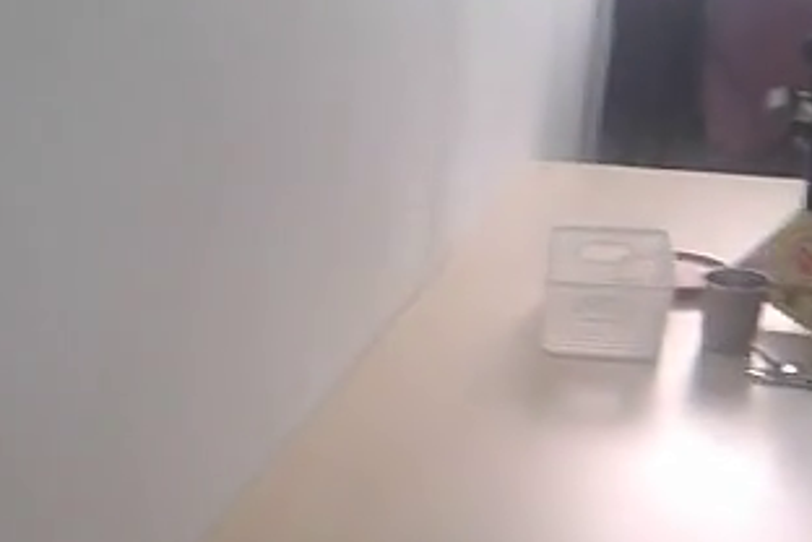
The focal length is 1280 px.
How far off is the small cup seen at (732, 298) from the white basket seen at (610, 280), in m? Just the number.

0.12

Before I pick it up, is the white basket seen at (610, 280) wider than 0.09 metres? (Y/N)

Y

For this image, determine the depth of the small cup seen at (732, 298). Answer in m. Just the number.

1.29

What distance is the white basket seen at (610, 280) from the camera at, in m? Just the number.

1.29

